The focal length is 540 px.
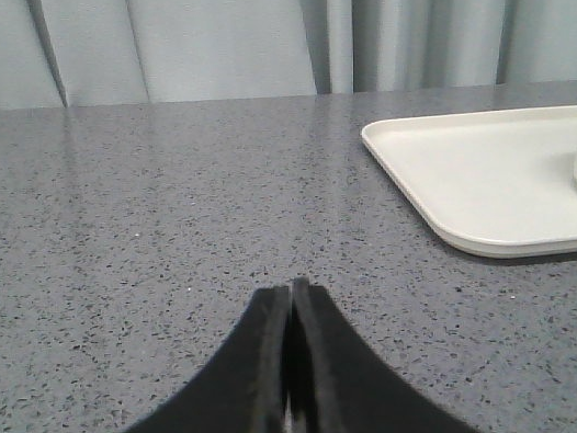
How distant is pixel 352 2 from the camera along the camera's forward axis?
0.590 m

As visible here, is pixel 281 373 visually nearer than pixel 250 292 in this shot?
Yes

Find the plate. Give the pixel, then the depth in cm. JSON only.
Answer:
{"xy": [475, 173], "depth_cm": 38.3}

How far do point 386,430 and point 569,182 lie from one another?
13.93 inches

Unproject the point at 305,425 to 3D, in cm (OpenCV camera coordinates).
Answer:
(0.3, 3.3, 8.5)

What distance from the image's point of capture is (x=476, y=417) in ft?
0.632

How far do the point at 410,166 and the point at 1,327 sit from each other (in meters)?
0.282

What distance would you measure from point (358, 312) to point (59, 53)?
0.462m

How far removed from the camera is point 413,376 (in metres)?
0.211

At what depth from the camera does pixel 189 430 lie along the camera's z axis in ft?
0.207

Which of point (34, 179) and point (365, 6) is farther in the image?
point (365, 6)

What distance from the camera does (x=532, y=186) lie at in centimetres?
35.9

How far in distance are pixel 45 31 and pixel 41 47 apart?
0.057 ft

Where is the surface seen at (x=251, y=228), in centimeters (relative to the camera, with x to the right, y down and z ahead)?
(-2.2, 0.7, 32.3)

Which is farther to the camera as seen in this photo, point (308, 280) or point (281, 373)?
point (308, 280)

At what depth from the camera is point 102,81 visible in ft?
1.887

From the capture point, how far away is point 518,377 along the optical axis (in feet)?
0.684

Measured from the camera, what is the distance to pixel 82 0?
53.4 cm
